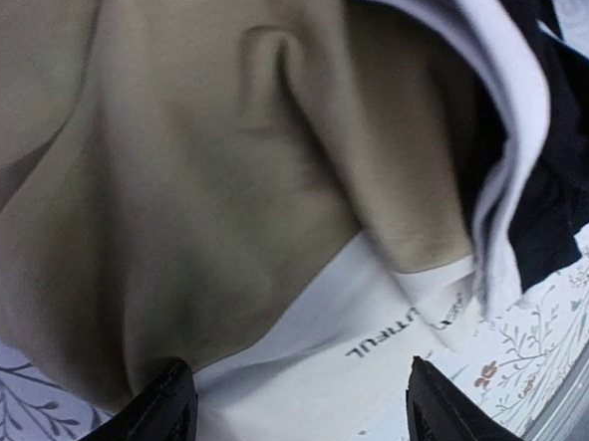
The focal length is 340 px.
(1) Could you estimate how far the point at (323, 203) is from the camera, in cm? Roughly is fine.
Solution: approx. 11cm
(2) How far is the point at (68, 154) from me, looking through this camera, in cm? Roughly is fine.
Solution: approx. 8cm
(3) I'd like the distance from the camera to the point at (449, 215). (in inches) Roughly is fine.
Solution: approx. 4in
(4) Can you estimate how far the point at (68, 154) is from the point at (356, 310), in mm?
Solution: approx. 105mm
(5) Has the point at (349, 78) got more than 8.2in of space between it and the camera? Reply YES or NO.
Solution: NO
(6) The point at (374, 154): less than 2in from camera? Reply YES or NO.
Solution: NO
